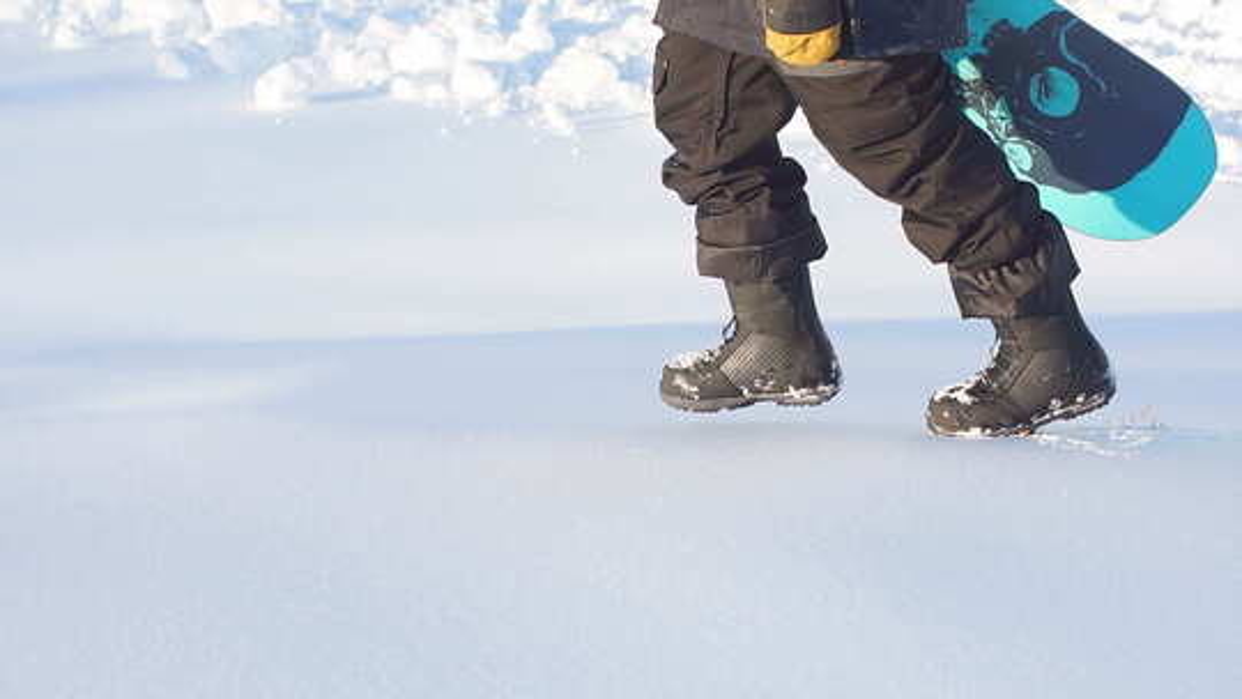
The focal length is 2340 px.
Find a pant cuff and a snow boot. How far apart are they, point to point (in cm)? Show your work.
Pant cuff: at (762, 258), depth ≈ 380.2 cm
Snow boot: at (1026, 380), depth ≈ 374.7 cm
Gap across the image ≈ 46.3 cm
Depth gap = 380.2 - 374.7 = 5.5 cm
Straight-line distance = sqrt(gap across the image^2 + depth gap^2) = sqrt(46.3^2 + 5.5^2) = 46.6 cm
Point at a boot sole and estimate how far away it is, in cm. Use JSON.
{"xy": [1036, 419], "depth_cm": 373.9}
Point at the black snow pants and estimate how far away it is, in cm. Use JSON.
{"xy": [865, 143], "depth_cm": 354.0}
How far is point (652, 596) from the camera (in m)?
2.930
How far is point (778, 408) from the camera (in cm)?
400.5
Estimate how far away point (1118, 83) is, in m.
4.153
